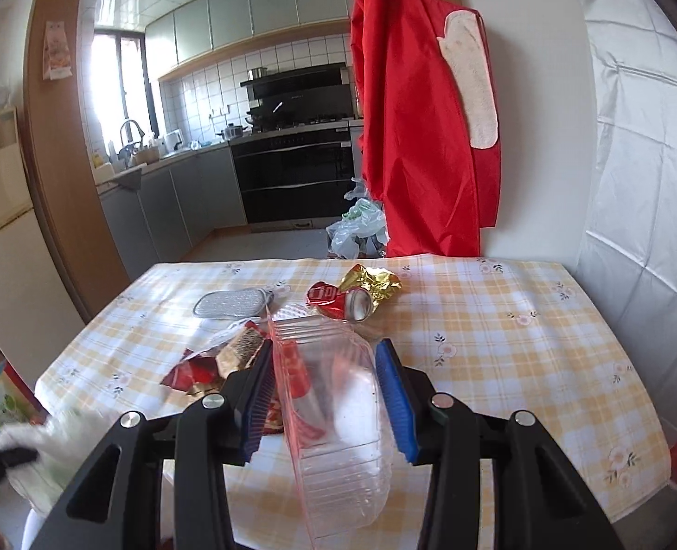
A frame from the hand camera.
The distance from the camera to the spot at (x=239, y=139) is 1845 mm.
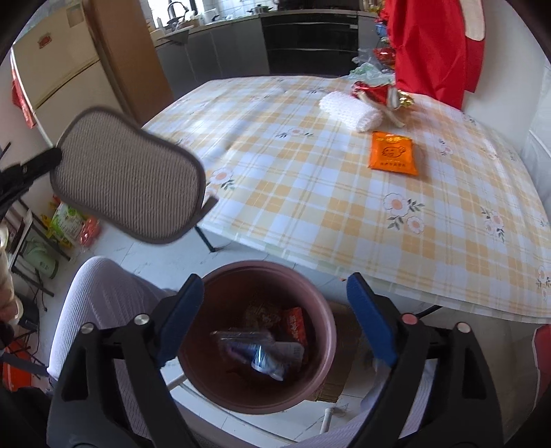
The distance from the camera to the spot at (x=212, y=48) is 1348 mm.
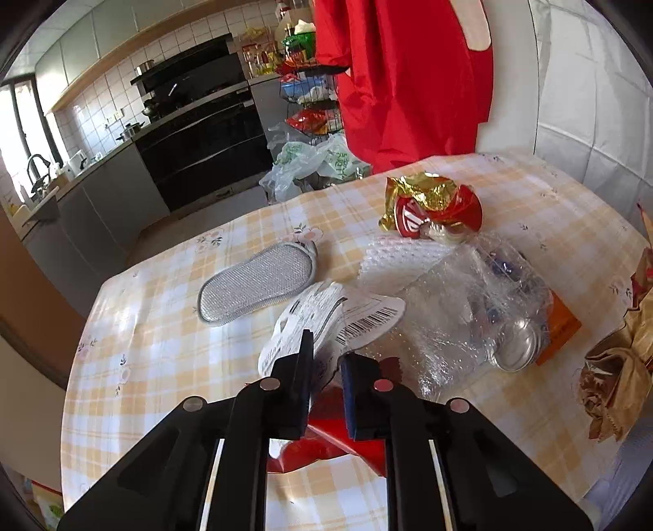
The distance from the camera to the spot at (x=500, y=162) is 427 mm.
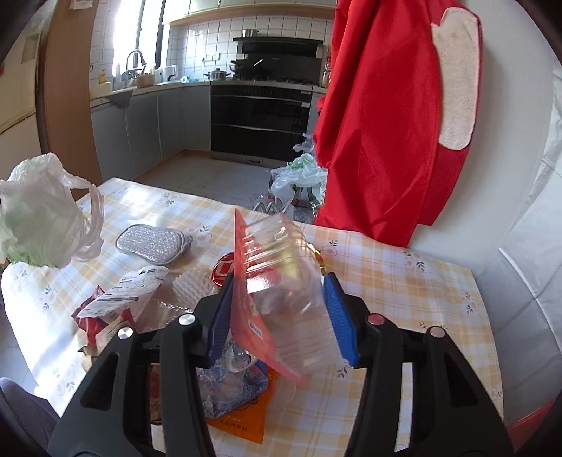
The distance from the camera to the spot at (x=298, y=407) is 193 mm.
